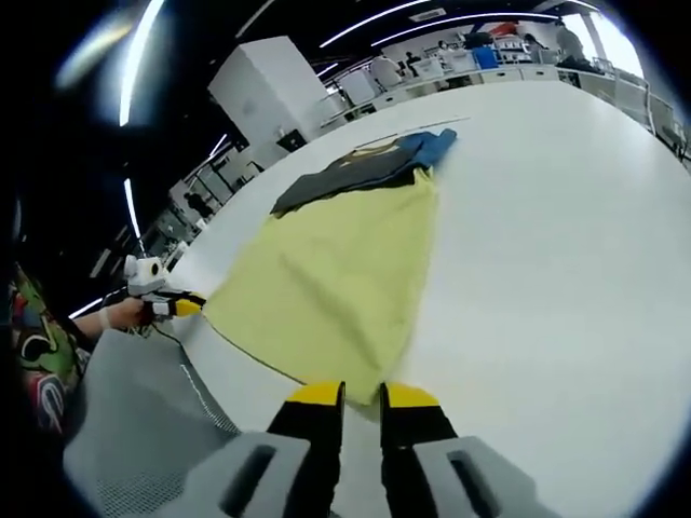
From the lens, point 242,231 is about 50.9 centimeters away.
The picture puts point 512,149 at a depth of 19.6 centimeters.
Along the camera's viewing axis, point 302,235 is 28.0 centimeters out.
